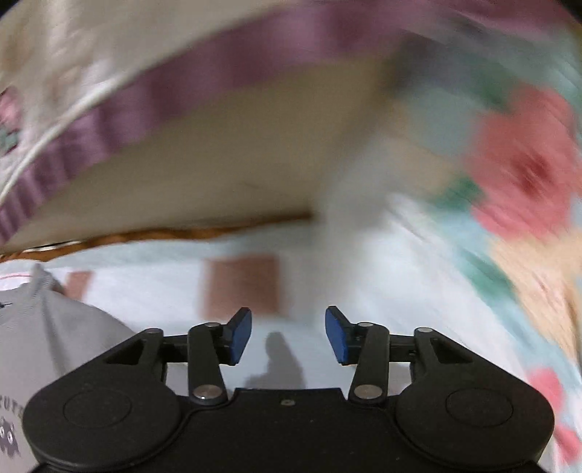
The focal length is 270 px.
Input: what depth is the point at (x=499, y=124) at
A rough figure will do.
Output: about 5 in
Input: Is the camera closer to the point at (x=272, y=289) than to the point at (x=264, y=352)? True or false?
Output: false
Input: the point at (x=397, y=341) or the point at (x=142, y=412) nearer to camera
Output: the point at (x=142, y=412)
